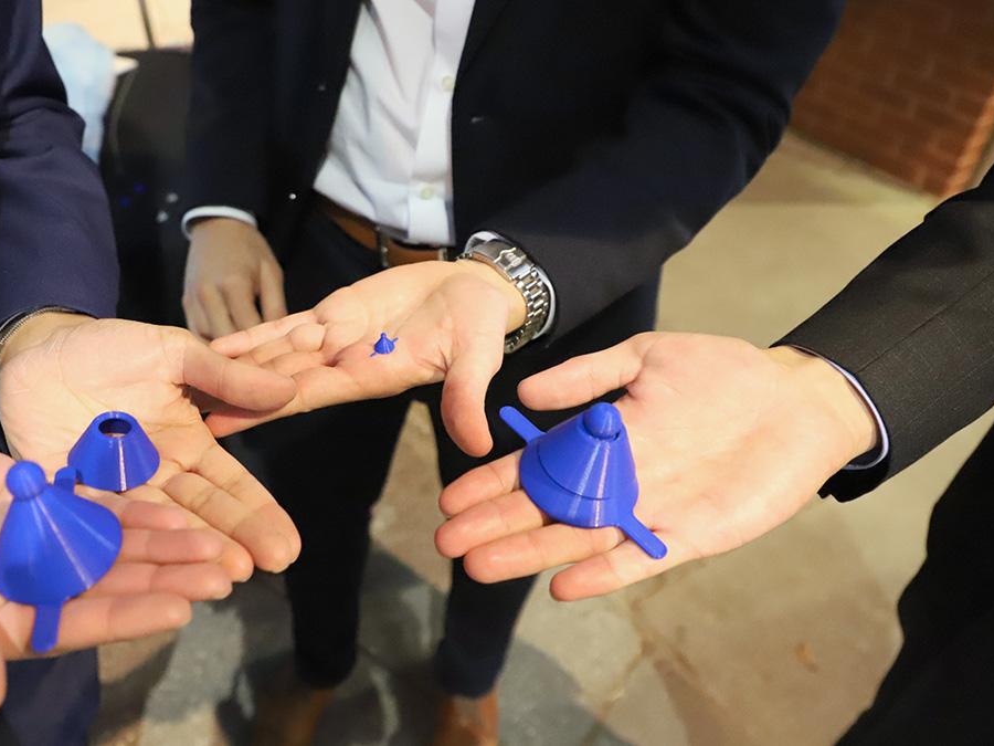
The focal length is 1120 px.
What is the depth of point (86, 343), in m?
0.519
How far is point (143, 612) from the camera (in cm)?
42.7
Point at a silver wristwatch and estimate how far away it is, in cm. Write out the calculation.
Location: (518, 279)
Edge pixels: (487, 231), (542, 331)
Size in pixels = √((542 - 487)² + (331 - 231)²) = 114 px
True size ≈ 5.8 cm
Depth = focal length × true size / size in pixels = 1120 × 5.8 / 114 = 57.0 cm
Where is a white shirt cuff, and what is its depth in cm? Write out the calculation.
Location: (875, 413)
Edge pixels: (814, 350), (880, 461)
Size in pixels = √((880 - 814)² + (461 - 350)²) = 129 px
True size ≈ 5.7 cm
Depth = focal length × true size / size in pixels = 1120 × 5.7 / 129 = 49.5 cm
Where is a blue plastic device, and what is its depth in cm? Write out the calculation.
Location: (51, 546)
Edge pixels: (43, 652), (57, 471)
Size in pixels = √((57 - 43)² + (652 - 471)²) = 182 px
True size ≈ 7.3 cm
Depth = focal length × true size / size in pixels = 1120 × 7.3 / 182 = 44.9 cm
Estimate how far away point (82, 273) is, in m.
0.572
